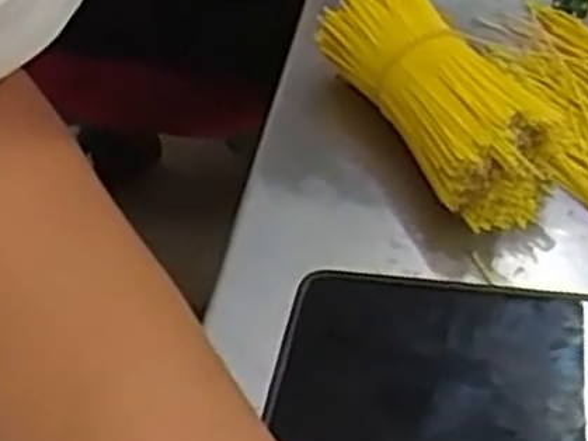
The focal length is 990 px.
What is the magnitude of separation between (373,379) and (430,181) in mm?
83

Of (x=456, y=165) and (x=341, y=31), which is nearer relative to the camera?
(x=456, y=165)

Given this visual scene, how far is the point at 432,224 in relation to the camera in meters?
0.345

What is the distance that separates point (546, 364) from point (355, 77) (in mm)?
141

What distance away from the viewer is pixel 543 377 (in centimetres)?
28.4

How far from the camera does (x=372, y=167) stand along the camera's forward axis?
375 millimetres

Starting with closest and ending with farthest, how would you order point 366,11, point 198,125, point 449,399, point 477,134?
point 449,399, point 477,134, point 366,11, point 198,125

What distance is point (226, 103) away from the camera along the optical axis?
0.824 m

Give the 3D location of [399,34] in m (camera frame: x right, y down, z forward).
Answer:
(0.038, -0.068, 0.358)

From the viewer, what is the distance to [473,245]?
338mm

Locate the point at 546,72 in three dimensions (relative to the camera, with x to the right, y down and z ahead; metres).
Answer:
(0.099, -0.058, 0.383)

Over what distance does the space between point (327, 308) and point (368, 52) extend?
0.107 m

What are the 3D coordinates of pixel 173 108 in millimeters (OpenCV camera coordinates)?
(-105, -98, 879)

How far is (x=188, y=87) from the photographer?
839 millimetres

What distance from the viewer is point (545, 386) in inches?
11.11

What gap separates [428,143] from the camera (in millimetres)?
339

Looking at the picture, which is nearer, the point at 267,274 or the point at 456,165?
the point at 456,165

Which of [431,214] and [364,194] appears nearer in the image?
[431,214]

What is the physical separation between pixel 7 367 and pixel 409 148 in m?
0.158

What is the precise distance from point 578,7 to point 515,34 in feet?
0.102

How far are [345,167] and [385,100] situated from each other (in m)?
0.034

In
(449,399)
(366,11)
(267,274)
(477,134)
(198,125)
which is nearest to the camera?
(449,399)

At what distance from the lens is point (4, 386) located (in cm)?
27.2
